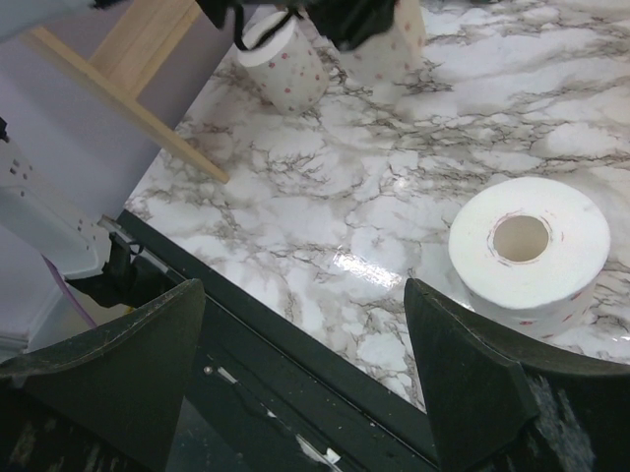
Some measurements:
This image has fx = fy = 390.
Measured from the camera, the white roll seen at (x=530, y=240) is 30 cm away.
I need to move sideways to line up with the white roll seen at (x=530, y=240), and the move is 17 cm right.
